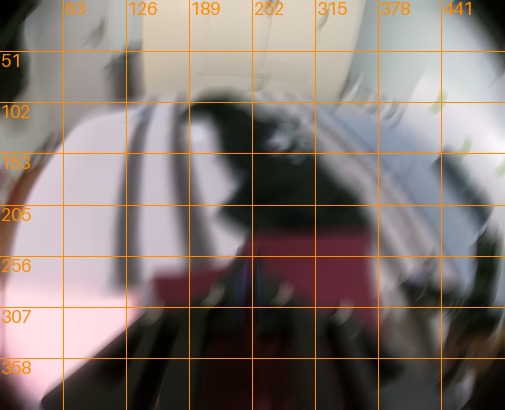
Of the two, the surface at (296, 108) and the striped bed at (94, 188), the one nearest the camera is the striped bed at (94, 188).
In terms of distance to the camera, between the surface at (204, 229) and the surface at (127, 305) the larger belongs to the surface at (204, 229).
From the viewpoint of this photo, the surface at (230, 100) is 42.9 centimeters away.
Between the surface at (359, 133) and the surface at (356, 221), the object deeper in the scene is the surface at (359, 133).
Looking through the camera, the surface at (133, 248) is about 22.6 centimeters away.
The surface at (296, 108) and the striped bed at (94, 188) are 69.1 centimeters apart.
